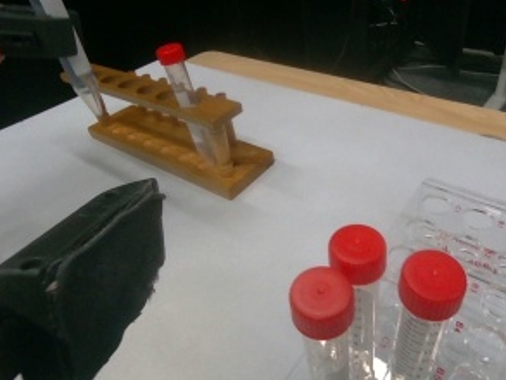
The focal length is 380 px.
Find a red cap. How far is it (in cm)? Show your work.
Pixel: (356, 247)
Opposite edges: (357, 225), (357, 284)
Apparent size = 284 - 225 = 59 px
Physical size ~ 2.1 cm
Depth = focal length * physical size / apparent size = 380 * 2.1 / 59 = 13.5 cm
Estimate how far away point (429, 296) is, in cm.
11.5
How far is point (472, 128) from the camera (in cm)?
44.6
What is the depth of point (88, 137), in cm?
46.7
